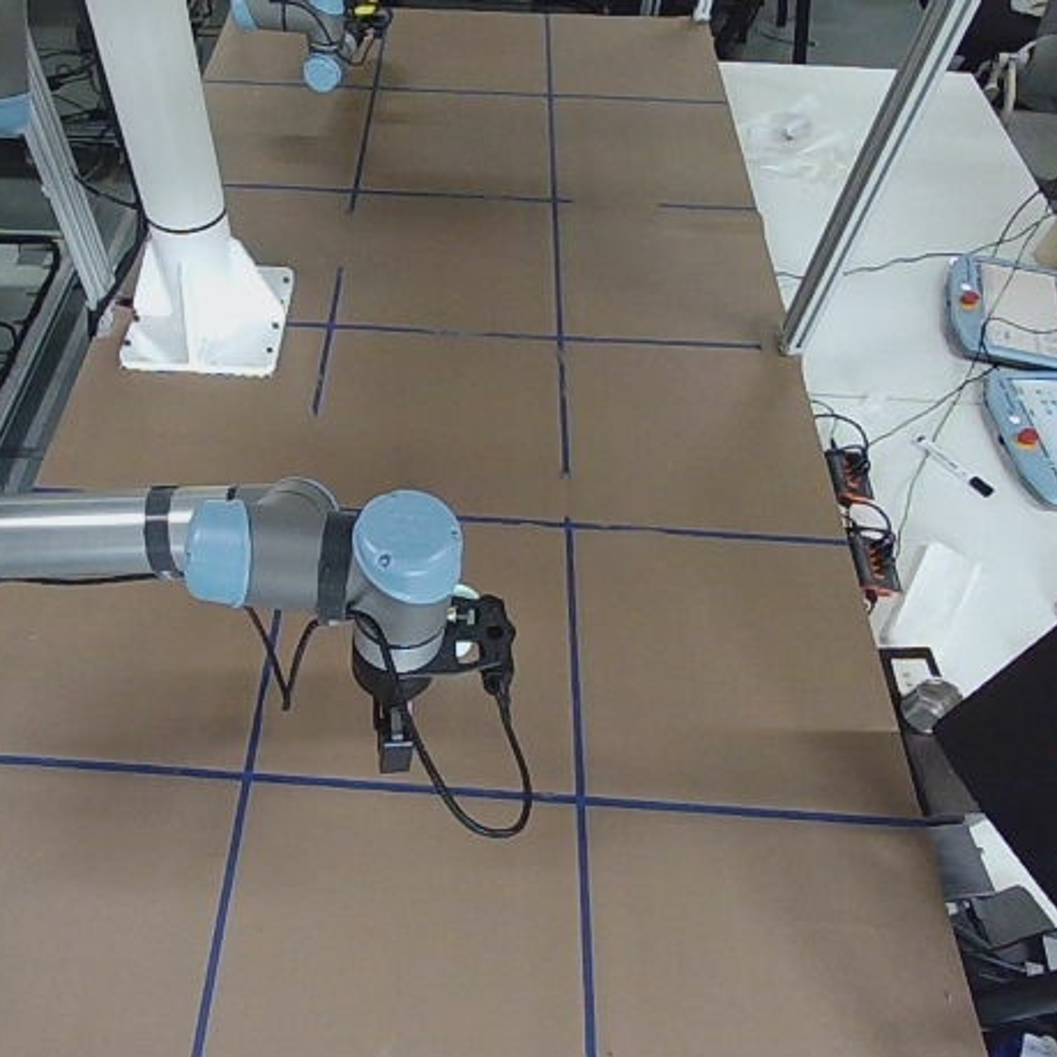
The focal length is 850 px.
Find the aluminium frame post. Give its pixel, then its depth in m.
(938, 42), 1.017 m
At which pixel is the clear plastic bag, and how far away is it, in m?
(797, 143), 1.952 m
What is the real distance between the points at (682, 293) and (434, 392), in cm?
51.9
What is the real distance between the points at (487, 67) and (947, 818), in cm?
180.8
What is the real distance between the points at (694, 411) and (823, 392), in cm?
33.4
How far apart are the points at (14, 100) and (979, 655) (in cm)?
137.4
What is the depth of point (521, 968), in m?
0.906
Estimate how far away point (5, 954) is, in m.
0.914
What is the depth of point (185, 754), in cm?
103.9
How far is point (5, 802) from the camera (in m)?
1.007
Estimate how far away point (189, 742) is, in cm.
104.6
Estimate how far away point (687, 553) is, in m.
1.211
